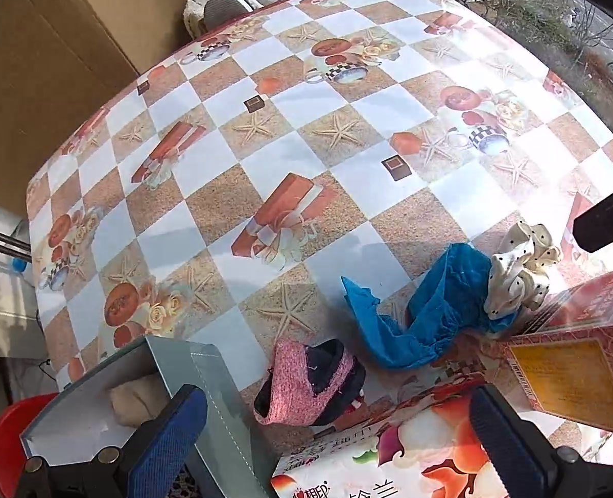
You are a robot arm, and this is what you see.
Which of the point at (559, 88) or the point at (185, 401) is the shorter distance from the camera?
the point at (185, 401)
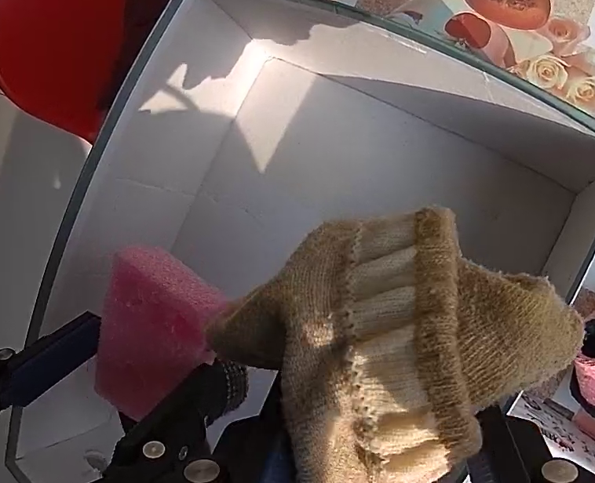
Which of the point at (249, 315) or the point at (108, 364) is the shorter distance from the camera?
the point at (249, 315)
